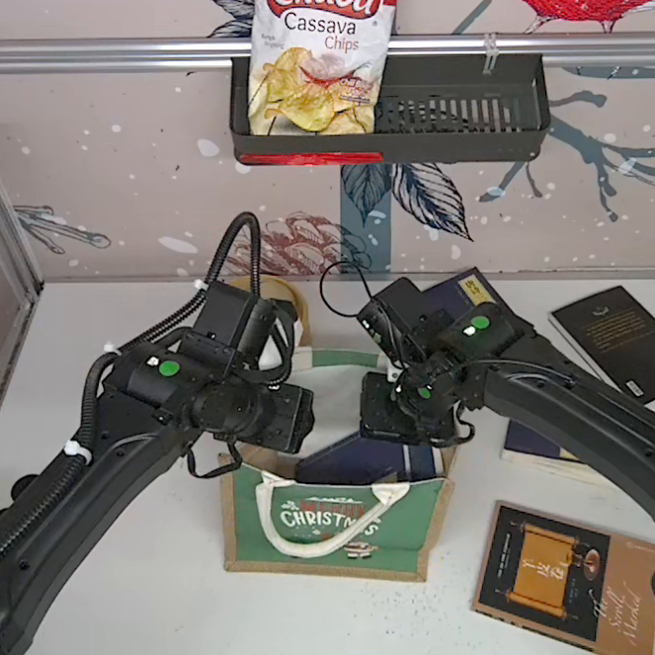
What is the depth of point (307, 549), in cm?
81.0
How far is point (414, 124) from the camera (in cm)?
107.1
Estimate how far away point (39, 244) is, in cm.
122.2
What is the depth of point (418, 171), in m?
1.138
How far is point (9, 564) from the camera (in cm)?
44.1
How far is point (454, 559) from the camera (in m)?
0.913
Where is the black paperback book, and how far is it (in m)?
(613, 320), 1.150 m
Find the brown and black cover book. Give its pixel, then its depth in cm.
(564, 579), 87.8 cm
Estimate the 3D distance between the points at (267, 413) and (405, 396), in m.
0.140
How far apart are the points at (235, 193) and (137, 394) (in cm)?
66.9
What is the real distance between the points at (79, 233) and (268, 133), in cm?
47.1
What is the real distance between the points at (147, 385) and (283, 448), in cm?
19.4
